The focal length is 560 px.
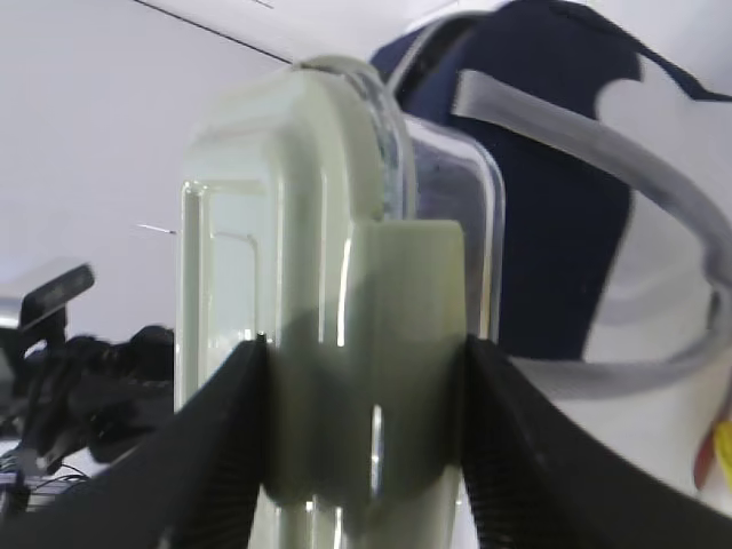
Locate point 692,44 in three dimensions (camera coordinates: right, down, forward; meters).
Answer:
(0.221, -0.143, 0.386)

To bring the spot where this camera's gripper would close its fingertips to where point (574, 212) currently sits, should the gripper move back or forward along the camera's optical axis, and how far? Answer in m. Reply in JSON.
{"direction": "forward", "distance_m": 0.119}

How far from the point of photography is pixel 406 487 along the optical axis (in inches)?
3.97

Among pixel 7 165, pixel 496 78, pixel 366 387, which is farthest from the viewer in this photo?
pixel 7 165

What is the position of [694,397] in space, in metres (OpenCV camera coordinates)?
(0.168, 0.074, 0.292)

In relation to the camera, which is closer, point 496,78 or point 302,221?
point 302,221

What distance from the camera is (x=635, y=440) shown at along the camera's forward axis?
28.4 centimetres

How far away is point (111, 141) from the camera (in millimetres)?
1109

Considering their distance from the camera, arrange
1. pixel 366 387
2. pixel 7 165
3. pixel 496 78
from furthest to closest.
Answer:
pixel 7 165 → pixel 496 78 → pixel 366 387

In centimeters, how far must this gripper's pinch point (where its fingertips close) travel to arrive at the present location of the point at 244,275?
3.5

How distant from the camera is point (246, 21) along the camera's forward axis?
1073 mm

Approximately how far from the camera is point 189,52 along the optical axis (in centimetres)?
114.9

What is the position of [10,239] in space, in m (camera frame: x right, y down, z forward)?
(-0.669, -0.026, 1.058)

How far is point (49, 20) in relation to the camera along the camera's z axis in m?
1.051

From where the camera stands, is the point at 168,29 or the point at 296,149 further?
the point at 168,29

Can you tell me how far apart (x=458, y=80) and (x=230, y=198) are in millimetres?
136

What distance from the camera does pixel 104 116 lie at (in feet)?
3.613

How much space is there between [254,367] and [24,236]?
1.153 m

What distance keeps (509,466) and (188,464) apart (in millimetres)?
44

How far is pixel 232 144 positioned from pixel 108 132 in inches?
43.64

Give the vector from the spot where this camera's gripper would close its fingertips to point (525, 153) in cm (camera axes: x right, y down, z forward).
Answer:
(6.6, -6.7, 11.2)

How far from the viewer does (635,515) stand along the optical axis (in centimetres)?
6.1

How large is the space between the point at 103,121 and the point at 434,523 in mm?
1168

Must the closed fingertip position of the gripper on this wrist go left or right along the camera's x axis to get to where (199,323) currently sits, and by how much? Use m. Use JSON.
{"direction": "left", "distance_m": 0.045}

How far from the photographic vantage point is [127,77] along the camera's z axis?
111.0 cm

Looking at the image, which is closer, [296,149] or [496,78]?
[296,149]

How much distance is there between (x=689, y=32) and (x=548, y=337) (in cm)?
27.8
